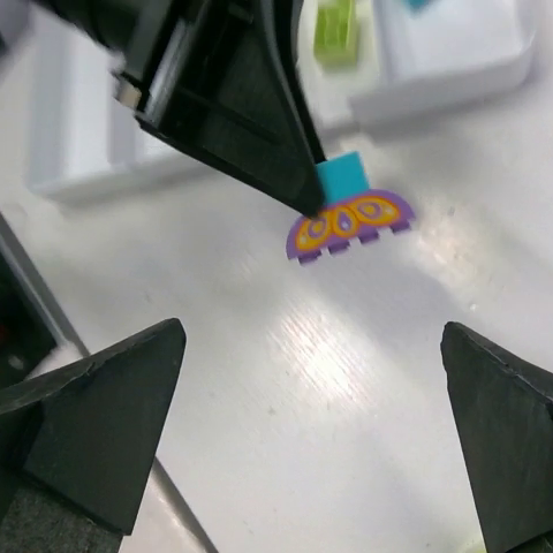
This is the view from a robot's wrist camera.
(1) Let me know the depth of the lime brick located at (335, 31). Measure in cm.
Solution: 36.7
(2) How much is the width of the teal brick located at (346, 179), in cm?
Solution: 2.0
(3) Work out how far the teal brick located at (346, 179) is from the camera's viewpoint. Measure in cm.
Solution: 20.3
